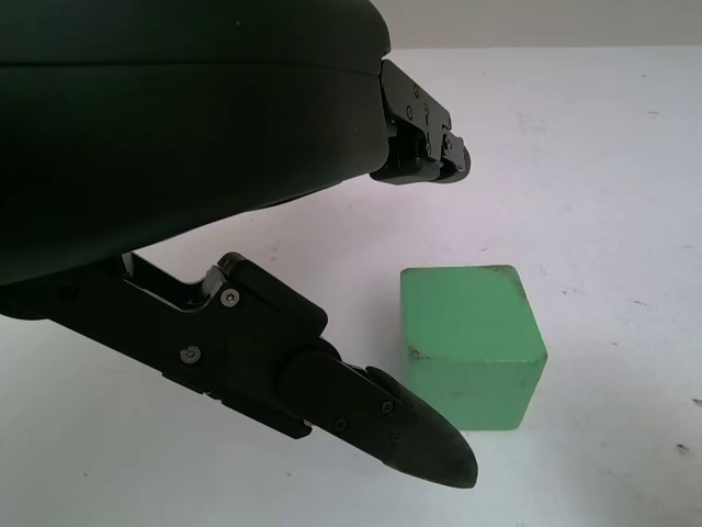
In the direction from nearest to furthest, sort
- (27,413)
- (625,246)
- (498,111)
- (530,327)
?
(530,327), (27,413), (625,246), (498,111)

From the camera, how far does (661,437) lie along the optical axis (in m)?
0.16

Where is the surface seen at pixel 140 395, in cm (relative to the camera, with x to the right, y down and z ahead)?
(-9.4, 6.1, 19.2)

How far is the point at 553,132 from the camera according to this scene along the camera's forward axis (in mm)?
326

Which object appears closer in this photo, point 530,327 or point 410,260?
point 530,327

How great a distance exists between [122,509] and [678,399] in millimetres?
216

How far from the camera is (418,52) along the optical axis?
475 millimetres

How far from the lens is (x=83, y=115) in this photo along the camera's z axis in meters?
0.05

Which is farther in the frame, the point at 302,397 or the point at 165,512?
the point at 165,512

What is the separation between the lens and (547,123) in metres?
0.34

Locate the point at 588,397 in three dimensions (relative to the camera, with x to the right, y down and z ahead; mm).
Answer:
(96, 56, 172)

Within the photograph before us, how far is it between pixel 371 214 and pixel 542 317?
119mm

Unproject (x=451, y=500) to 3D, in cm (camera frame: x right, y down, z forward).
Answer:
(3.5, 8.4, 14.9)

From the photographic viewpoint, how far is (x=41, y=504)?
6.33 inches

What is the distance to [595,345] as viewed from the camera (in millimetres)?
189

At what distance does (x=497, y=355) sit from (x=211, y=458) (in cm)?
11.6

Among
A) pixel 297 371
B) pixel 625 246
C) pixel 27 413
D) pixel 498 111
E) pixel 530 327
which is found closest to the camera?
pixel 297 371

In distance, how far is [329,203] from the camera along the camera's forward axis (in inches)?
11.27

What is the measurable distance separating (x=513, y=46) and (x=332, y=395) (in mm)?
487

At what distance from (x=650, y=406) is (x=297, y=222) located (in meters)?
0.20

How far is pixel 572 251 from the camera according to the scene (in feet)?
0.77

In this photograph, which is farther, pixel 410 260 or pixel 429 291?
pixel 410 260

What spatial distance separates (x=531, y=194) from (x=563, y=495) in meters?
0.18
